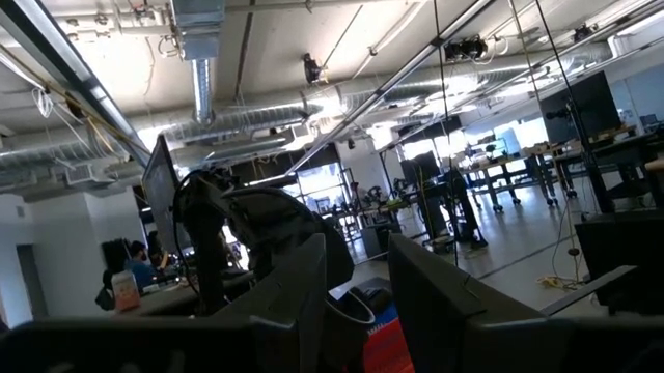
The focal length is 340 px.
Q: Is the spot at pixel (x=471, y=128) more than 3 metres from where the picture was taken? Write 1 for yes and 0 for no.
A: 1
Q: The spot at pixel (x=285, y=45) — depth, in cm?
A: 347.2 centimetres.
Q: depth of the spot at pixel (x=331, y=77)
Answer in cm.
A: 445.9 centimetres.
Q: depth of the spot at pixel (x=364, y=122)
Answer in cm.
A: 522.1 centimetres.
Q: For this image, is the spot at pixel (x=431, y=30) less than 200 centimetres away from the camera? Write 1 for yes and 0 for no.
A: 0
